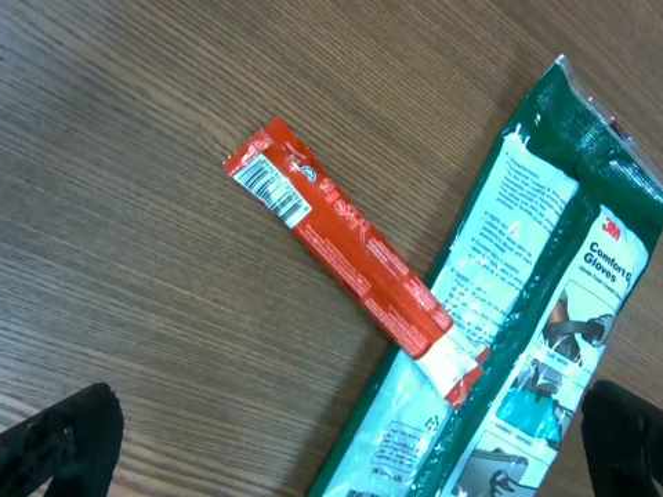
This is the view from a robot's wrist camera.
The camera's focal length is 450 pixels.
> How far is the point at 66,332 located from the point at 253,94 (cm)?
12.2
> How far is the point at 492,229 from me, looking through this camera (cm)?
22.3
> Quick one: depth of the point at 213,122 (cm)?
18.8
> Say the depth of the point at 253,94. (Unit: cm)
19.2
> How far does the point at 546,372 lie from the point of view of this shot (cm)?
23.7
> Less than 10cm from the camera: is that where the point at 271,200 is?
no
